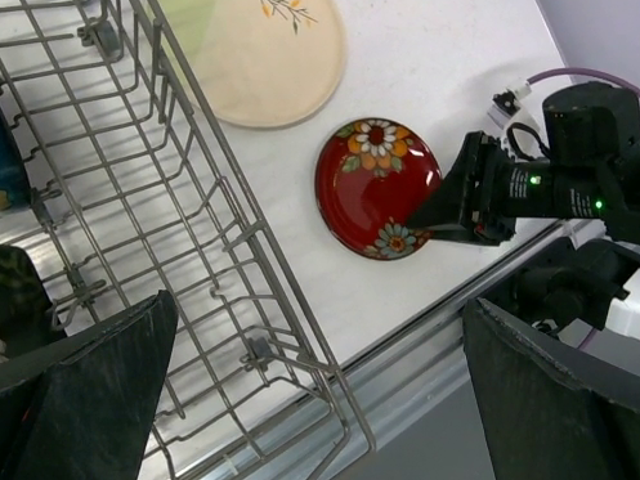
The spot at pixel x=171, y=333 sits 15 cm from the camera.
Of the spot at pixel x=27, y=430 and the spot at pixel x=231, y=390, the one farther from the camera is the spot at pixel x=231, y=390.
Looking through the camera, the spot at pixel x=139, y=290 is about 48 cm away.
The estimated depth of the spot at pixel x=200, y=170 from the camera is 51 cm.
Between the spot at pixel x=285, y=95 and the spot at pixel x=90, y=130, the one that comes first in depth is the spot at pixel x=90, y=130.
